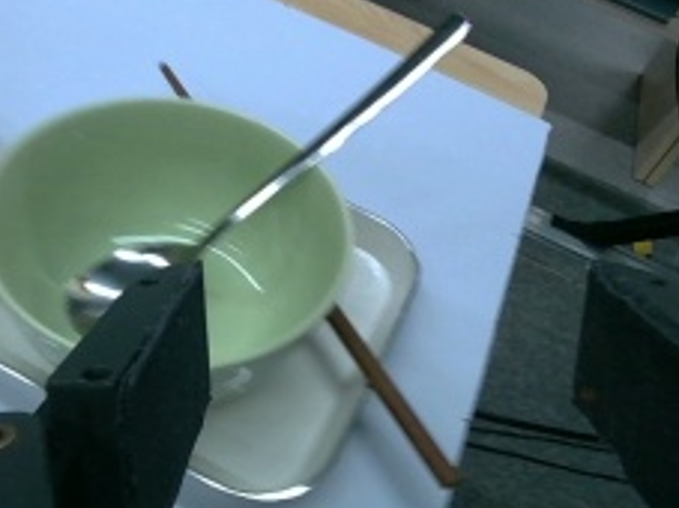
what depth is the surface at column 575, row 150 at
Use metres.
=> 1.54 metres
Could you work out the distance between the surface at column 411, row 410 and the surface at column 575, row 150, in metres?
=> 1.44 metres
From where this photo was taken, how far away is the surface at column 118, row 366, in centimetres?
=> 7 centimetres
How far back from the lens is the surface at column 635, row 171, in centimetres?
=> 154 centimetres
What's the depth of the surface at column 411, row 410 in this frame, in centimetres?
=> 24 centimetres
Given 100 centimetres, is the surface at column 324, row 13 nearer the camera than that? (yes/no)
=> Yes
